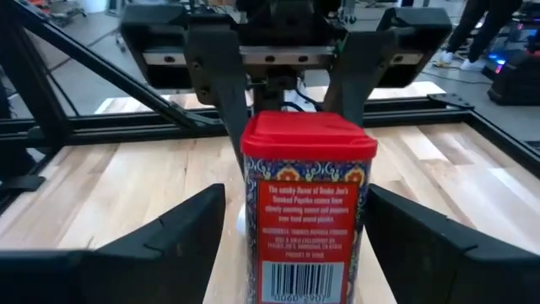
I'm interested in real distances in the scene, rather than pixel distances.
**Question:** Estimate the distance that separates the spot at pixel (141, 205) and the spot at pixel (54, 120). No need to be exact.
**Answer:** about 23 cm

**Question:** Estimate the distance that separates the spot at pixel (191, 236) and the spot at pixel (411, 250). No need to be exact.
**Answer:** about 6 cm

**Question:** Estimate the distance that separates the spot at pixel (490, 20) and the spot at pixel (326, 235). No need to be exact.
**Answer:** about 335 cm

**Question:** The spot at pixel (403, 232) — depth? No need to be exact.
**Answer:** about 8 cm

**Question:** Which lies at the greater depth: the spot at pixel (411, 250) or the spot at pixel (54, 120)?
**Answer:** the spot at pixel (54, 120)

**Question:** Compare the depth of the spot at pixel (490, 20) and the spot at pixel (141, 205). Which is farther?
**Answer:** the spot at pixel (490, 20)

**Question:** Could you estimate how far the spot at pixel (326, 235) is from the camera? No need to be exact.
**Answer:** about 10 cm

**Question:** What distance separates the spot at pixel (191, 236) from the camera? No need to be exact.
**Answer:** about 7 cm

